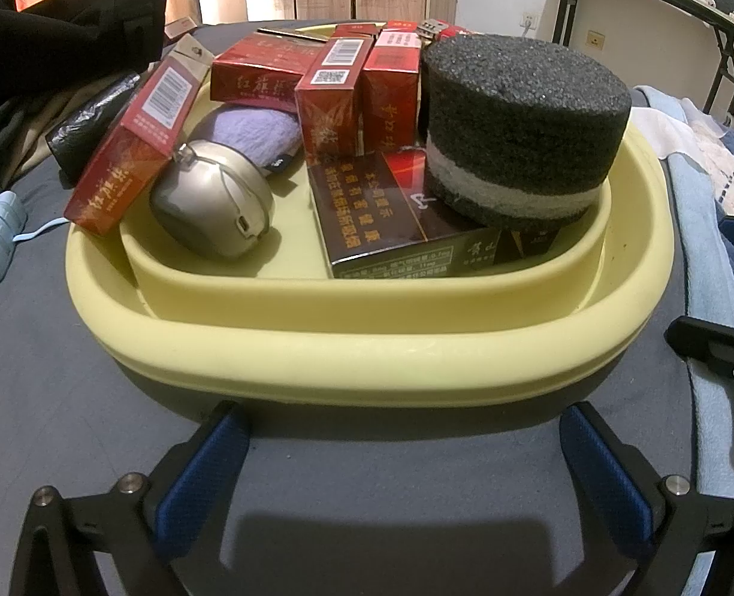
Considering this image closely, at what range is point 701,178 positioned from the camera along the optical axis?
7.45 inches

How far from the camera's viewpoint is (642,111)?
9.37 inches

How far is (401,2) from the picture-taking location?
4.131ft

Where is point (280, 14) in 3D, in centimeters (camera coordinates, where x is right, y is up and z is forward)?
(-48.3, 145.8, 145.6)

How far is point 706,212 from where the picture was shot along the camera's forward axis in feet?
0.56

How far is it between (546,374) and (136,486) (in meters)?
0.10

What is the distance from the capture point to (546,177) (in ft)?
0.30

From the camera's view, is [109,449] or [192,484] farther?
[109,449]

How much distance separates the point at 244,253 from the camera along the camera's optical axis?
5.40 inches

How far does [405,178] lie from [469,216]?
0.03 meters

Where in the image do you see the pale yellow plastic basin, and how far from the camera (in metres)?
[348,350], 0.078 metres

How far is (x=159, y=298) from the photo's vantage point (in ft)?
0.36

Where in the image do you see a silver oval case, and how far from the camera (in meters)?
(210,206), 0.115 meters

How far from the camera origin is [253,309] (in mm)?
98

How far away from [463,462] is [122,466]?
123 mm

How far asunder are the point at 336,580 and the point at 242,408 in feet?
0.20

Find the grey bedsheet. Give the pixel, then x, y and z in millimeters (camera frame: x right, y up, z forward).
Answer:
[408,506], at (12, -64, 100)

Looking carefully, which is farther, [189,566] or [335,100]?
[335,100]

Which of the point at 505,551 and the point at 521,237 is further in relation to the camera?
the point at 521,237

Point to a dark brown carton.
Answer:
(372, 206)

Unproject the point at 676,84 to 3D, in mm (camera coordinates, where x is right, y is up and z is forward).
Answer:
(1586, 1162, 1175)
